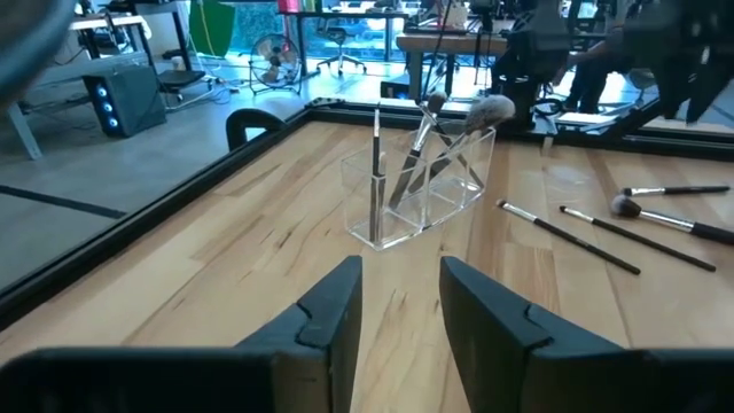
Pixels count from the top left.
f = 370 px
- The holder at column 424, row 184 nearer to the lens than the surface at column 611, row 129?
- Yes.
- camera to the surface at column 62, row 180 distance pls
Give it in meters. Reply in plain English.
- In this image, the depth of the surface at column 62, row 180 is roughly 2.395 meters.
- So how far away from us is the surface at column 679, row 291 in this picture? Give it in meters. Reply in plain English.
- The scene depth at the surface at column 679, row 291 is 0.308 meters.
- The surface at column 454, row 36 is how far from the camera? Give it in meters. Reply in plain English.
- Along the camera's viewing axis, the surface at column 454, row 36 is 1.749 meters out.
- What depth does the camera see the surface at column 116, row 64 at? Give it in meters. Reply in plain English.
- The surface at column 116, row 64 sits 3.015 meters from the camera.
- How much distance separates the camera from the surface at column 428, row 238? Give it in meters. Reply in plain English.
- The estimated depth of the surface at column 428, row 238 from the camera is 0.381 meters.
